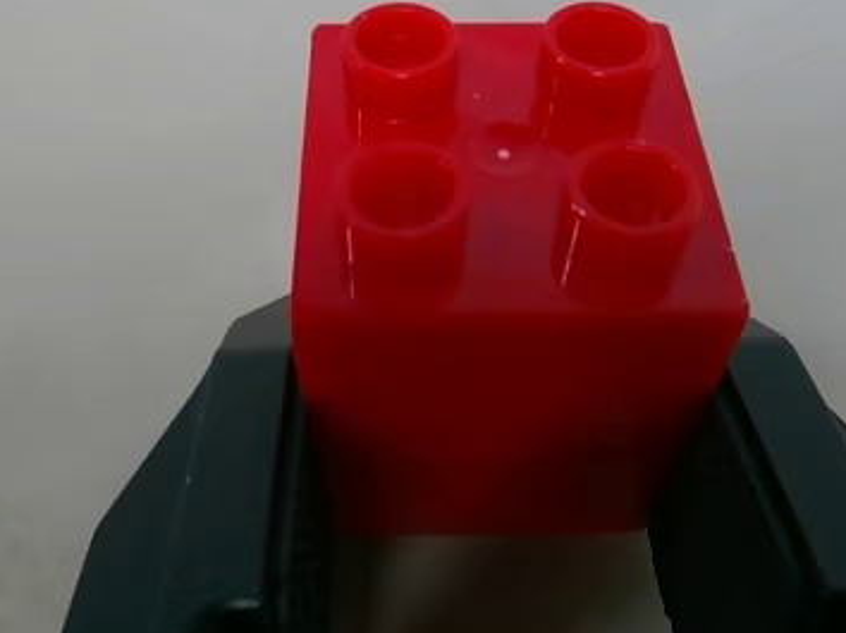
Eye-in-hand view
The red cube sits 65 mm from the camera.
The true width of the red cube is 32 mm.
In the real world, the longest dimension of the red cube is about 44 mm.
